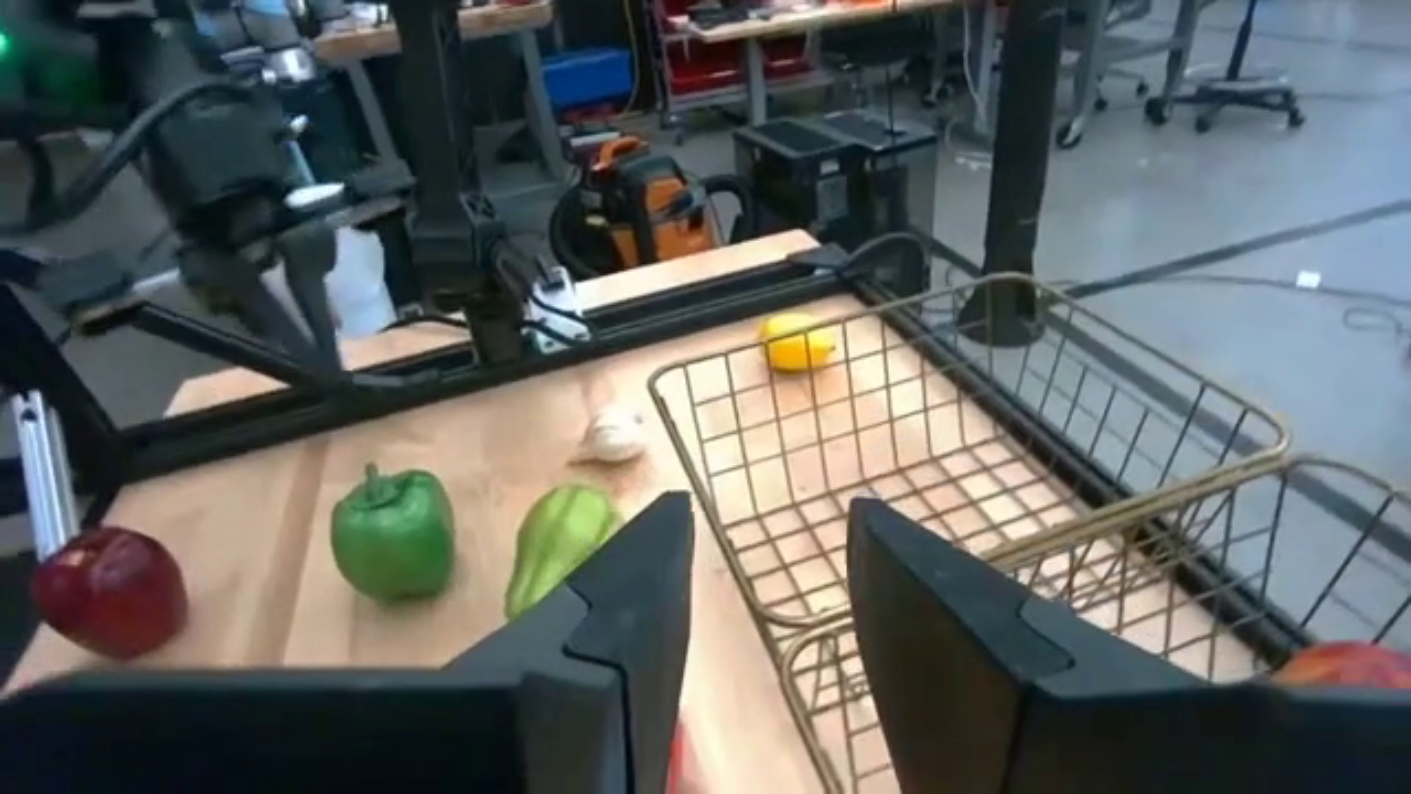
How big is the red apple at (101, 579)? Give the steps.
Physical size ≈ 8.5 cm
Edge pixels: (73, 541), (153, 650)
Size in pixels = √((153 - 73)² + (650 - 541)²) = 135 px
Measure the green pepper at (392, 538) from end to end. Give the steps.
Physical size ≈ 8.0 cm
Edge pixels: (392, 475), (392, 598)
Size in pixels = 598 - 475 = 123 px
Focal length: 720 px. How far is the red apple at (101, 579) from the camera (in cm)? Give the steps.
Depth = focal length × physical size / size in pixels = 720 × 8.5 / 135 = 45.3 cm
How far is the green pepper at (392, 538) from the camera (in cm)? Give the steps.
Depth = focal length × physical size / size in pixels = 720 × 8.0 / 123 = 46.8 cm
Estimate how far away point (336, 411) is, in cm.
67.1
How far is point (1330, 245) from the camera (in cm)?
240.9
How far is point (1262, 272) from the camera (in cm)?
232.2
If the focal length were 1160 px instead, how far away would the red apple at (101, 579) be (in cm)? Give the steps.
Depth = focal length × physical size / size in pixels = 1160 × 8.5 / 135 = 73.0 cm
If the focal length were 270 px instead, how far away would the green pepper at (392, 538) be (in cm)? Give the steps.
Depth = focal length × physical size / size in pixels = 270 × 8.0 / 123 = 17.6 cm
